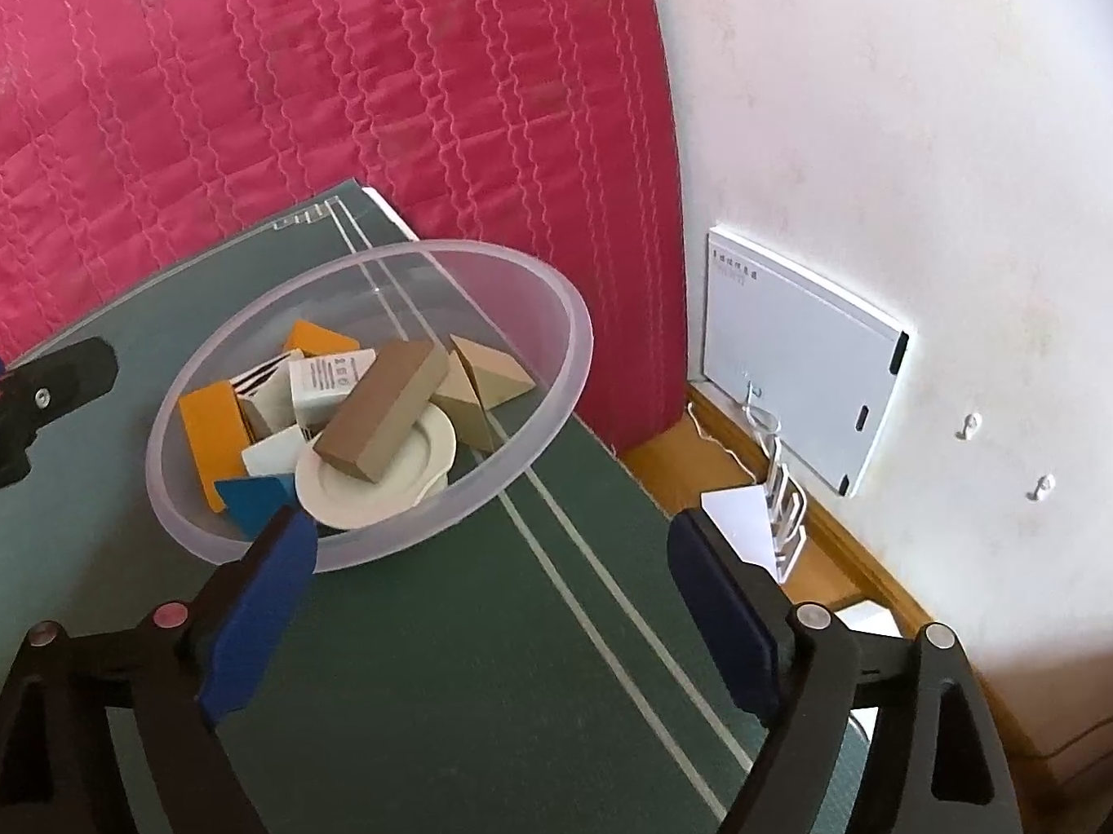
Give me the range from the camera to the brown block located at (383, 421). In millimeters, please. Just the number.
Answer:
181
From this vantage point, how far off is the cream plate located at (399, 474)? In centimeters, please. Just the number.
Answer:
18.5
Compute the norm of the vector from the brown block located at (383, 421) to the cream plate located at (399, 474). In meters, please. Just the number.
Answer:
0.021
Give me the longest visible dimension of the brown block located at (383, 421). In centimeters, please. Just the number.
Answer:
6.3
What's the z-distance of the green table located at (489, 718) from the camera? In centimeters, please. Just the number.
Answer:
12.9
